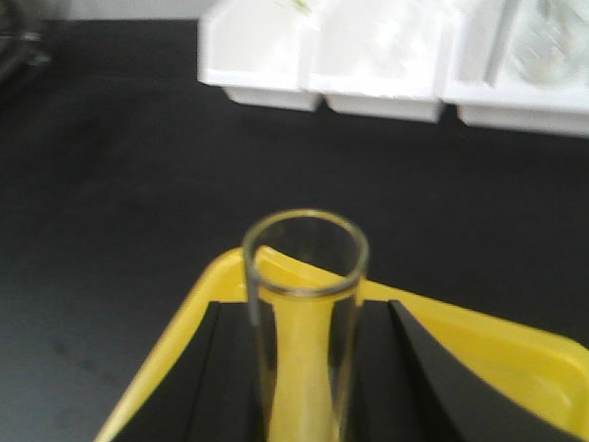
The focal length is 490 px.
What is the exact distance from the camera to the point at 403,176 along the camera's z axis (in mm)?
496

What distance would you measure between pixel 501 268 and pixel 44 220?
0.554 metres

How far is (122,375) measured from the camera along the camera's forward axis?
459 millimetres

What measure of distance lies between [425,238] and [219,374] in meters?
0.376

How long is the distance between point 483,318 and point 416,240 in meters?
0.109

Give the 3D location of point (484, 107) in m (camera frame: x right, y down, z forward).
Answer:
(0.186, -0.112, 0.473)

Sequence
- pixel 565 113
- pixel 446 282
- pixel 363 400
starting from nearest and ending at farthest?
pixel 363 400 → pixel 446 282 → pixel 565 113

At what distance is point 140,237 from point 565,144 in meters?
0.456

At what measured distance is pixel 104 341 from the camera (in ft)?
1.611

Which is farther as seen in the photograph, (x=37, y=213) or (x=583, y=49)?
(x=37, y=213)

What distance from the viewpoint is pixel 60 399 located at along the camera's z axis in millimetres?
465

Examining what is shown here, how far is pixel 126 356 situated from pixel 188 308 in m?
0.085

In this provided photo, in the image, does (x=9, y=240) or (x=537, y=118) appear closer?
(x=537, y=118)

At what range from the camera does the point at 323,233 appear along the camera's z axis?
0.112 m

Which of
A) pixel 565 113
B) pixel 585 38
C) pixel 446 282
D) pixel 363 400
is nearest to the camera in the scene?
pixel 363 400

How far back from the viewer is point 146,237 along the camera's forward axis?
564 millimetres

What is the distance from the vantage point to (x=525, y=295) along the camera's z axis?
379 mm

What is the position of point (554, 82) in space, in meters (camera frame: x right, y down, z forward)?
(0.269, -0.143, 0.499)

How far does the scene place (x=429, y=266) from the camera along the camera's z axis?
0.420m

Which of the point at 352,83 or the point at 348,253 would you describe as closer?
the point at 348,253

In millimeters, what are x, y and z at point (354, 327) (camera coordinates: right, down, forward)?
(12, 21, 99)

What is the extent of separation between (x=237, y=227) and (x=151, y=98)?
0.343 metres

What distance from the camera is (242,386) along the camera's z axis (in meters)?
0.085
